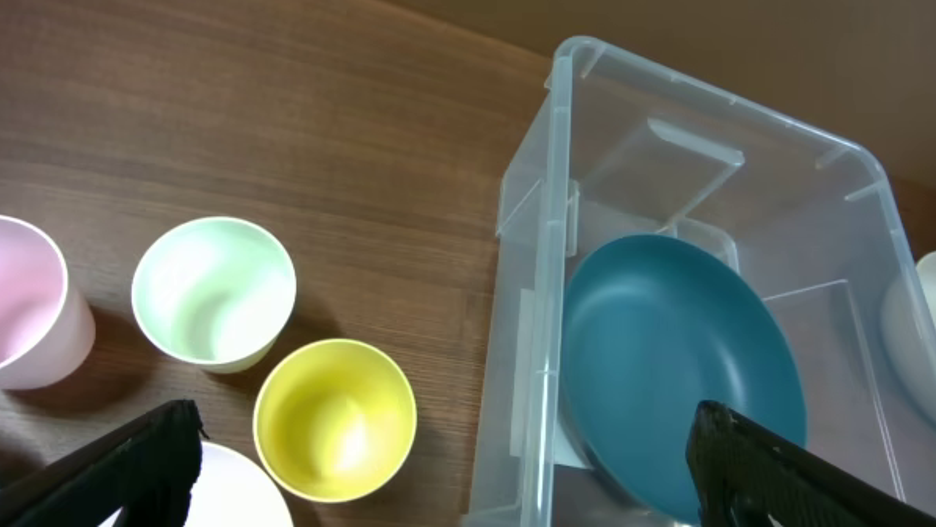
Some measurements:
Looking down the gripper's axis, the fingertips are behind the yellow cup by 6.3 inches.
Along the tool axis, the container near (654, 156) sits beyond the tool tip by 12.7 inches.
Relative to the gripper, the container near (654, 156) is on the right.
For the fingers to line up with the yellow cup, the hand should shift 2.8 inches to the left.
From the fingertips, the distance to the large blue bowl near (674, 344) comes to 13.7 inches.
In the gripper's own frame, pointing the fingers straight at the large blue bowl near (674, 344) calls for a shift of 6.9 inches to the right and 6.7 inches down.
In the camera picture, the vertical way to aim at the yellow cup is down.
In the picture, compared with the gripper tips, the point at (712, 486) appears lower.
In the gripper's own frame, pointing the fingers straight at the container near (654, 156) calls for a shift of 6.4 inches to the right and 1.6 inches down.
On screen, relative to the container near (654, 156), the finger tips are lower.
